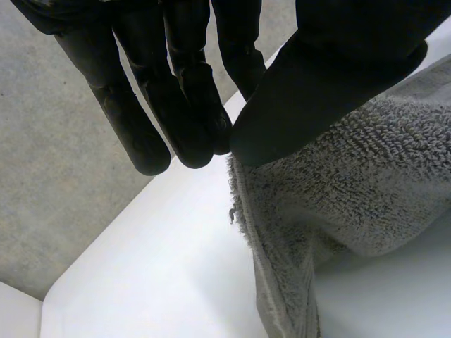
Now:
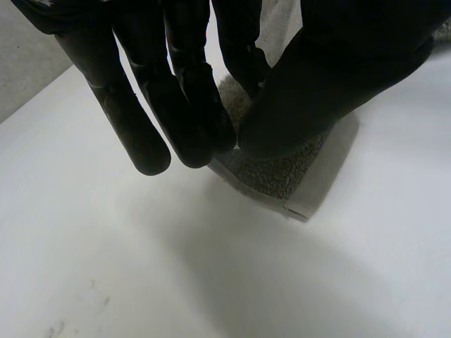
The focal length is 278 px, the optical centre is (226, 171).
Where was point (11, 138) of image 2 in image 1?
[147, 208]
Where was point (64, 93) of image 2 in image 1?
[183, 169]
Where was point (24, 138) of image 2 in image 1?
[157, 209]
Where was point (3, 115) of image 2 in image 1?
[138, 188]
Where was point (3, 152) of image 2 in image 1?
[144, 220]
